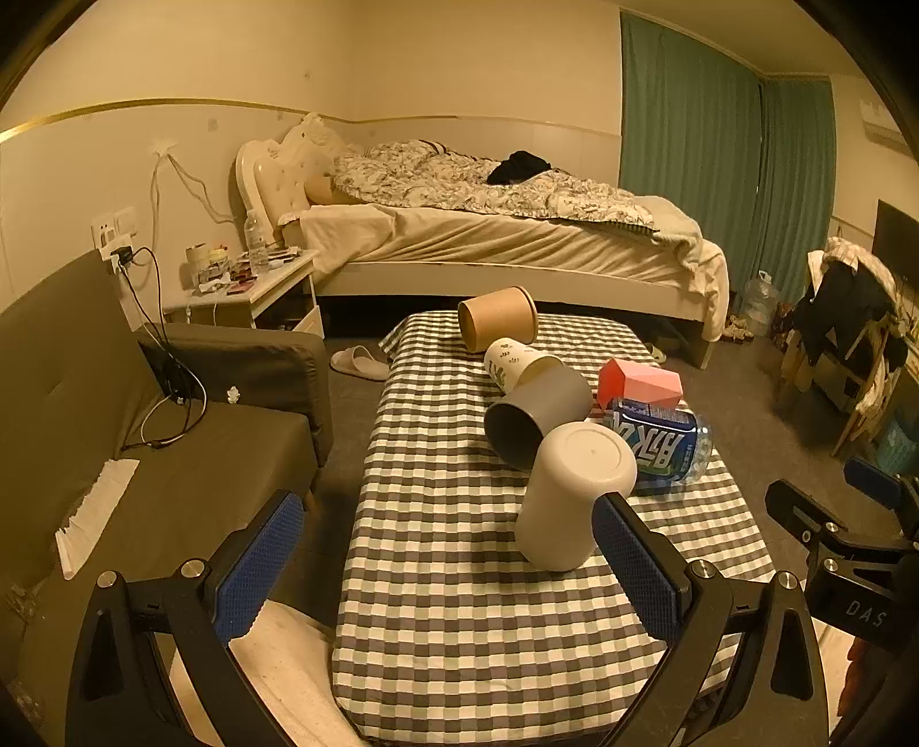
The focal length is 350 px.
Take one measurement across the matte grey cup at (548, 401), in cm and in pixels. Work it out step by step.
Actual span ≈ 11.5 cm
Endpoints: (495, 451), (579, 373)
Span in the image = sqrt((579 - 495)^2 + (451 - 373)^2) = 115 px
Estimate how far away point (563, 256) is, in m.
1.234
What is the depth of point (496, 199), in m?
1.231
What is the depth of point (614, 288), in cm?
125.6
